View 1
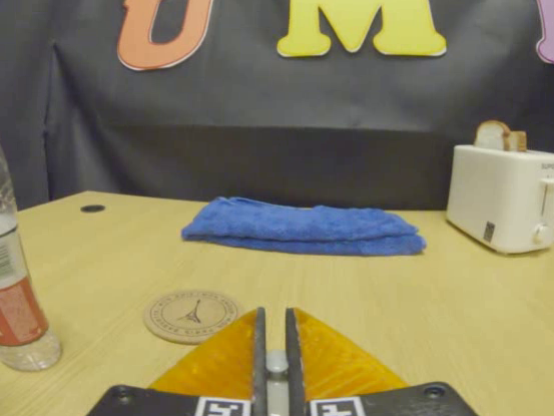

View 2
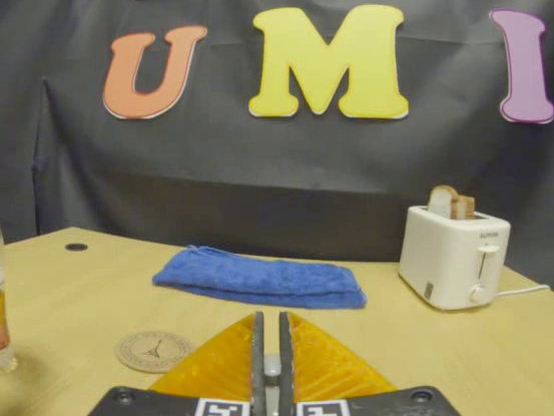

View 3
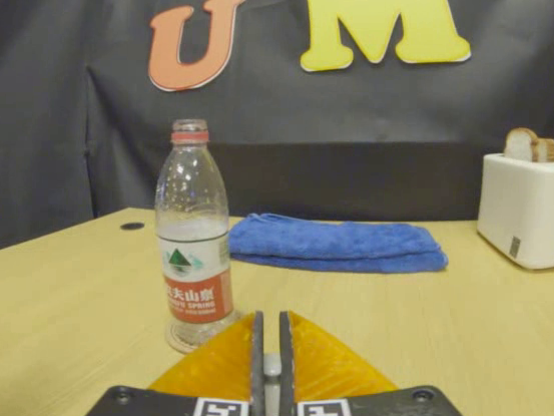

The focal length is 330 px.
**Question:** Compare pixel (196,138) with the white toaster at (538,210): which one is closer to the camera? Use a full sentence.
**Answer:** In the depth comparison of pixel (196,138) and the white toaster at (538,210), the closer one is pixel (196,138).

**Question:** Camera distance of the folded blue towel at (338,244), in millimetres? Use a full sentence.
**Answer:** In camera coordinates, the folded blue towel at (338,244) has a depth of 480 mm.

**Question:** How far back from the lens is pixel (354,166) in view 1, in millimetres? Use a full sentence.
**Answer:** Pixel (354,166) in view 1 has a depth from the camera of 633 mm.

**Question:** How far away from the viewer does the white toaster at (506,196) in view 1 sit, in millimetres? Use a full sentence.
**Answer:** The camera sees the white toaster at (506,196) in view 1 at a depth of 371 mm.

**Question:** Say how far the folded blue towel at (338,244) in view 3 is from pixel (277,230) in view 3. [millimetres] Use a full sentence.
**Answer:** The vector from the folded blue towel at (338,244) in view 3 to pixel (277,230) in view 3 has a length of 129 mm.

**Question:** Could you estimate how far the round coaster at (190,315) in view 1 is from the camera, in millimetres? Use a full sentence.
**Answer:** The estimated depth of the round coaster at (190,315) in view 1 from the camera is 277 mm.

